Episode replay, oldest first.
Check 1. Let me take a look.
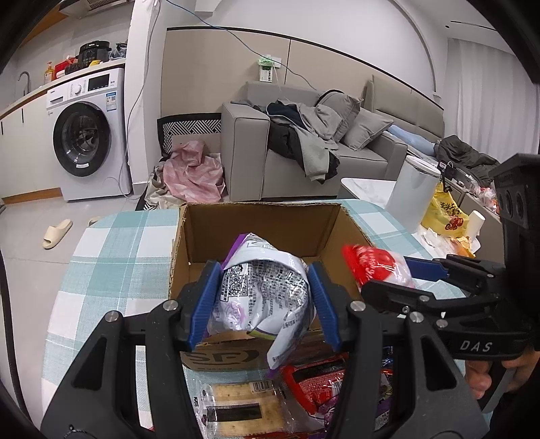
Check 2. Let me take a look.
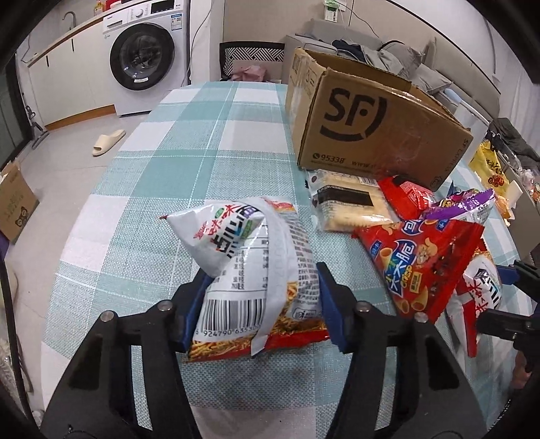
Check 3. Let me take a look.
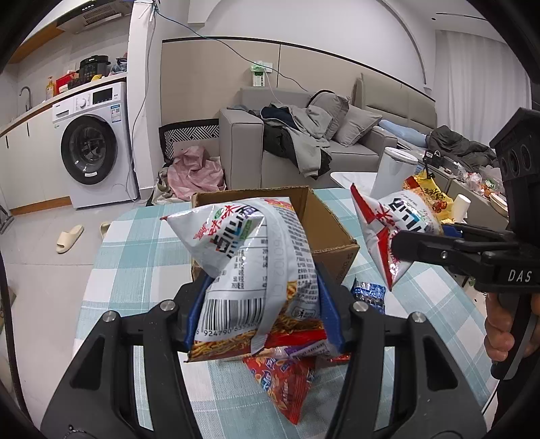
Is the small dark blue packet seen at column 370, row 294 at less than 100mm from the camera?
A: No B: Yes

A

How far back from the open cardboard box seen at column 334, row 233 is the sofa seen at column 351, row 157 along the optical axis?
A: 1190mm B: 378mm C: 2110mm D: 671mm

A

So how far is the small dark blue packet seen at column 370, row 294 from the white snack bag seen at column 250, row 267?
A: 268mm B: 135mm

A

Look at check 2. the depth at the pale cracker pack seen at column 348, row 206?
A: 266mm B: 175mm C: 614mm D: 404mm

B

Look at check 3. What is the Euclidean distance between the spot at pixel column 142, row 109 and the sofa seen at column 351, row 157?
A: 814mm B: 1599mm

B

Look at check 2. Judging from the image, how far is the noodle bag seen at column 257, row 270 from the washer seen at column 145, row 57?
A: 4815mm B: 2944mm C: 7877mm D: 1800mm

D

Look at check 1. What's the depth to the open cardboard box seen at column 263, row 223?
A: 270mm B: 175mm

A

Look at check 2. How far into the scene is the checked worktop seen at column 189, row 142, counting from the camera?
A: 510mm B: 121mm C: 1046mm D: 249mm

D

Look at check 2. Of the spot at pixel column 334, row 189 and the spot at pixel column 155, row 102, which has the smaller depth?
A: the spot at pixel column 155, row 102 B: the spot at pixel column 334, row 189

B

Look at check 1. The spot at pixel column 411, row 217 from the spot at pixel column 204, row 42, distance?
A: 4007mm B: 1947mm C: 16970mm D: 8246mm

B

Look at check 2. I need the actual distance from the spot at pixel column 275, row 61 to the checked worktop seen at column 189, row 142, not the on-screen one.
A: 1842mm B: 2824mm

A

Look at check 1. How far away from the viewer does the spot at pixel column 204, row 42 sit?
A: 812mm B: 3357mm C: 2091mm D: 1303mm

D

